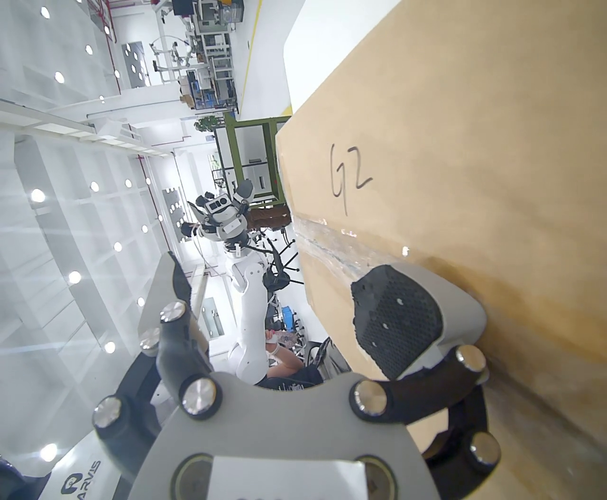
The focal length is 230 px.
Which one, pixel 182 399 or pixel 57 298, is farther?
pixel 57 298

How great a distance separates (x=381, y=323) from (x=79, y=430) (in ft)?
16.333

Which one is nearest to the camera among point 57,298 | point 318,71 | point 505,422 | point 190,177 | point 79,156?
point 505,422

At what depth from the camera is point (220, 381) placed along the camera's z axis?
0.061m

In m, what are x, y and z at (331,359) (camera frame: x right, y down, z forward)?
(0.151, 0.523, 0.976)

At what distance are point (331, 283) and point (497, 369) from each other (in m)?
0.146

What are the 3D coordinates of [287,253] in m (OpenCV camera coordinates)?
(-0.159, 0.218, 3.839)

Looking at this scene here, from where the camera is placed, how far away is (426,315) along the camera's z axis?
7.2 cm

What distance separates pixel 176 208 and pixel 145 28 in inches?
167.40

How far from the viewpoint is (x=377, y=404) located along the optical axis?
0.174ft

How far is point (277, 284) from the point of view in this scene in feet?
11.301

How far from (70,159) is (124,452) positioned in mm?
6114

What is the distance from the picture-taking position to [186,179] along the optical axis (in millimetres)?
6136

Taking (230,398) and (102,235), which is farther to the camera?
(102,235)

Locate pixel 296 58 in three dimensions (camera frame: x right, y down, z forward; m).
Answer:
(-0.001, -0.434, 0.521)

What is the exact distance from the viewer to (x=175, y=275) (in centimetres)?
10.1

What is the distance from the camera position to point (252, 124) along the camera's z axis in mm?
1666

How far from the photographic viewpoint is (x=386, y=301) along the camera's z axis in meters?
0.087

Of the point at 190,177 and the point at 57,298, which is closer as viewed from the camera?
the point at 57,298

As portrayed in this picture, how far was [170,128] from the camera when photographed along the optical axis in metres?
5.730

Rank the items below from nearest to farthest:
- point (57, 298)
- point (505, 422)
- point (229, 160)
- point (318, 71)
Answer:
point (505, 422)
point (318, 71)
point (229, 160)
point (57, 298)

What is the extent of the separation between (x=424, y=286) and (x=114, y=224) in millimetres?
6281

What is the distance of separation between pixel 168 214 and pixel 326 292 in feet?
23.517
